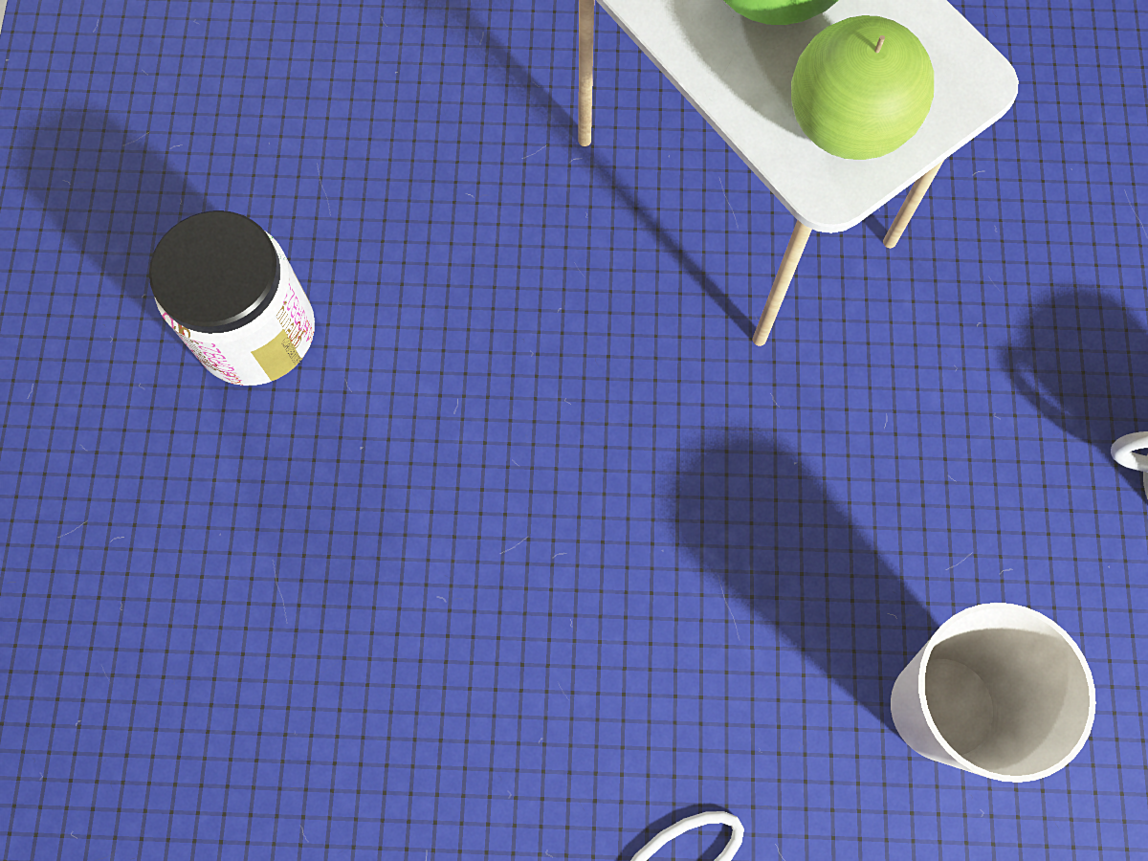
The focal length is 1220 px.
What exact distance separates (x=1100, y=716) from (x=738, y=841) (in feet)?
0.774

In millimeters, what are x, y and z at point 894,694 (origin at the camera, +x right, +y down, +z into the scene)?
(193, 159, 731)

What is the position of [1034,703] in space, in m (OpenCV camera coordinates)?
(0.261, 0.155, 0.688)

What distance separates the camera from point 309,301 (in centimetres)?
81.3

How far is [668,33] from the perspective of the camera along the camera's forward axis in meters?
0.647

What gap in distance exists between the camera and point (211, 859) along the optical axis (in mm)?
717

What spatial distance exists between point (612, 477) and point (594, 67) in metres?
0.306

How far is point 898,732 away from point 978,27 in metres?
0.509

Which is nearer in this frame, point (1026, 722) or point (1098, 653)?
point (1026, 722)

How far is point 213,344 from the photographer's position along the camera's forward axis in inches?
28.66

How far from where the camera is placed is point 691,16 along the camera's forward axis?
0.650 meters

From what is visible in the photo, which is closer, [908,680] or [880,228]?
[908,680]

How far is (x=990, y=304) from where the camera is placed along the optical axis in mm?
821

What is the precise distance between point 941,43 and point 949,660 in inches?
14.29

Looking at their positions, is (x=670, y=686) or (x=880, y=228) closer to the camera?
(x=670, y=686)

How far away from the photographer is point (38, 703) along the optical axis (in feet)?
2.440

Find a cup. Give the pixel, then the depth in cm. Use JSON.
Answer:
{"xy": [997, 695], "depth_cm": 73.2}

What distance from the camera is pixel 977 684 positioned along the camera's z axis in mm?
742
